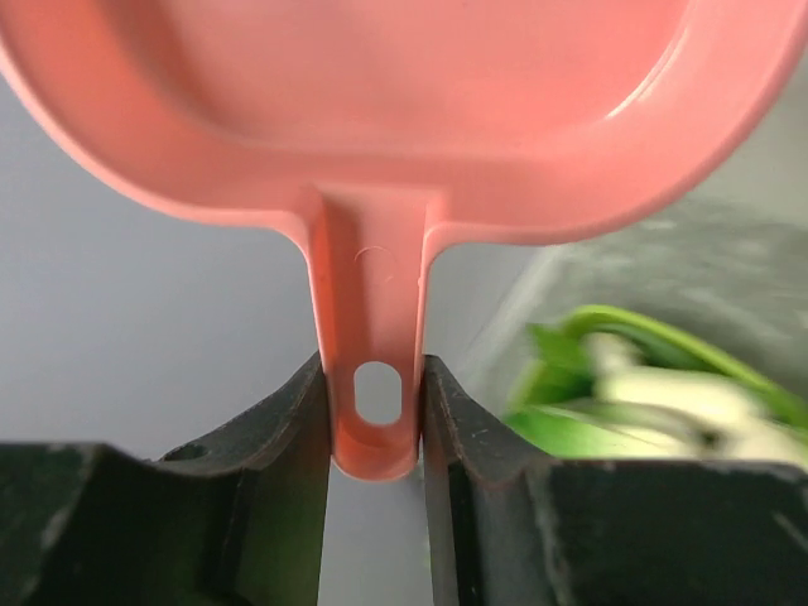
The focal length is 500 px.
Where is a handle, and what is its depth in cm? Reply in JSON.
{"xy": [366, 243], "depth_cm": 10.6}
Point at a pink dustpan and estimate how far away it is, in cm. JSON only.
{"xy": [392, 131], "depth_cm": 10.7}
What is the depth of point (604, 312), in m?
0.513
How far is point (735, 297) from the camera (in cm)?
48.5
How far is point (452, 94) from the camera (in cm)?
10.1
